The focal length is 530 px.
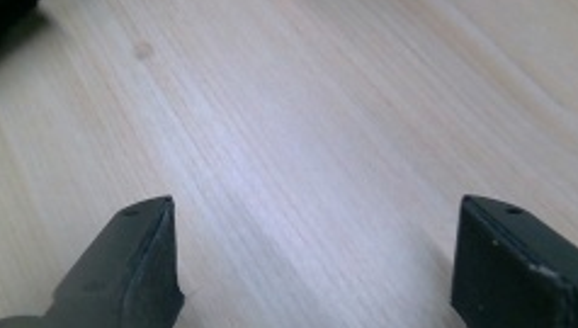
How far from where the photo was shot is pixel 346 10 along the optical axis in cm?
15.3

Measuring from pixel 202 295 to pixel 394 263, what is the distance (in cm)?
4.2

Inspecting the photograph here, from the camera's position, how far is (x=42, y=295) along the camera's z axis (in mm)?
112

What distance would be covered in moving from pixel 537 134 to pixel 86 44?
122 millimetres

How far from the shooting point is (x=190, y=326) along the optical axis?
0.11 meters

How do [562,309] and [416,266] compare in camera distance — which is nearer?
[562,309]

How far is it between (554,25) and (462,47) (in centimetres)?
2.7

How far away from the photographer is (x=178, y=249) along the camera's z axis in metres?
0.12

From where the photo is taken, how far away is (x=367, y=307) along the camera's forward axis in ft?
0.36

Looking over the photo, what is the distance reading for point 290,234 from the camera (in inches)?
4.68

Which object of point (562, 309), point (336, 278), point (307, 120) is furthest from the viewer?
point (307, 120)

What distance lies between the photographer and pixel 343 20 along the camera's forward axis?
0.15 metres

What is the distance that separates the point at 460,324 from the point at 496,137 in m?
0.05

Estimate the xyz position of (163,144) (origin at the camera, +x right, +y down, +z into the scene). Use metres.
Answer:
(-0.031, -0.005, 0.132)

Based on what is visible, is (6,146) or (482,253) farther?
(6,146)

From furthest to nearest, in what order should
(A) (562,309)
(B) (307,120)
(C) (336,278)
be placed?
(B) (307,120) → (C) (336,278) → (A) (562,309)

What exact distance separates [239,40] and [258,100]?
0.85 inches

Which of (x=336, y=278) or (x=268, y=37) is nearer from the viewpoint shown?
(x=336, y=278)

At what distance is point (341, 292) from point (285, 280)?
0.01 meters

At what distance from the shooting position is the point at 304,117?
13.5 cm

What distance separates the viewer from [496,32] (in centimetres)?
14.8

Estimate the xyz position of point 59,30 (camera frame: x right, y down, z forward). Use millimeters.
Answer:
(-66, -38, 152)

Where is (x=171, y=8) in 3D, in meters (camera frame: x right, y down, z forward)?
(-0.034, -0.045, 0.156)
